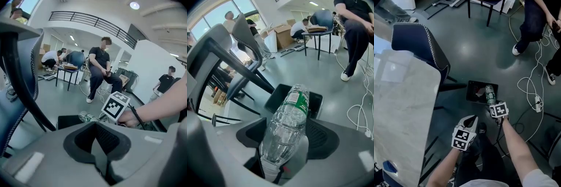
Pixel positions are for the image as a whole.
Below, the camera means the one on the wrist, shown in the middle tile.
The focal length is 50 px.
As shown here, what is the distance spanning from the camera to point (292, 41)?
170.4cm

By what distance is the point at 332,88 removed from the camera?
0.406 meters

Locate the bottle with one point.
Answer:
(289, 124)

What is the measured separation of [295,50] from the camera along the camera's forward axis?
114.2 cm

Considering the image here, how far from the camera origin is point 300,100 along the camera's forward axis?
0.104m

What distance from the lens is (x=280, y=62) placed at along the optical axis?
1101 millimetres

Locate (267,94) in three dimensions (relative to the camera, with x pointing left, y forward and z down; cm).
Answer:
(19.2, 79.1, 1.9)

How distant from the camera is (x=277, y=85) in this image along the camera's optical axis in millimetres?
329

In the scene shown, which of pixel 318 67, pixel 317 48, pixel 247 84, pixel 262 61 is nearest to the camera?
pixel 262 61

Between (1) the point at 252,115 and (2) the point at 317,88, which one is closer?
(2) the point at 317,88

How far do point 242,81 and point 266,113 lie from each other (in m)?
0.442

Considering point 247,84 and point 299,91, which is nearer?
point 299,91

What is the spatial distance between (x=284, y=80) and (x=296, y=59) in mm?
525

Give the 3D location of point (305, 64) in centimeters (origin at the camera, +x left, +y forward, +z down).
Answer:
(-38.4, 73.2, -44.6)

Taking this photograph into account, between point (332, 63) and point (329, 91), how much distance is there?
1.616ft

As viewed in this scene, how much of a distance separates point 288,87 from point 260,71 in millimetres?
1231

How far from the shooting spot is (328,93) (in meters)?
0.410

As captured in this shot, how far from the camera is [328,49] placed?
623 mm
